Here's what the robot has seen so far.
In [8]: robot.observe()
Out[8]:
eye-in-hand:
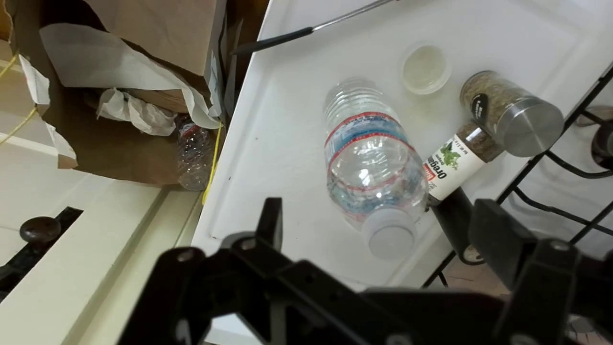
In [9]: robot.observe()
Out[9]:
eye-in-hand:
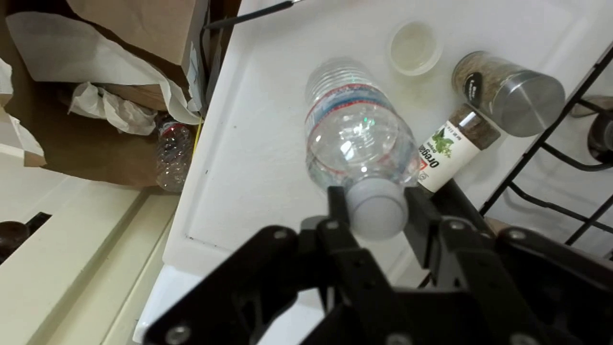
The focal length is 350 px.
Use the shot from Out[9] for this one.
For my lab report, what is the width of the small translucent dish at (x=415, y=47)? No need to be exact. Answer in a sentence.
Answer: From the image, the width of the small translucent dish at (x=415, y=47) is estimated at 44 mm.
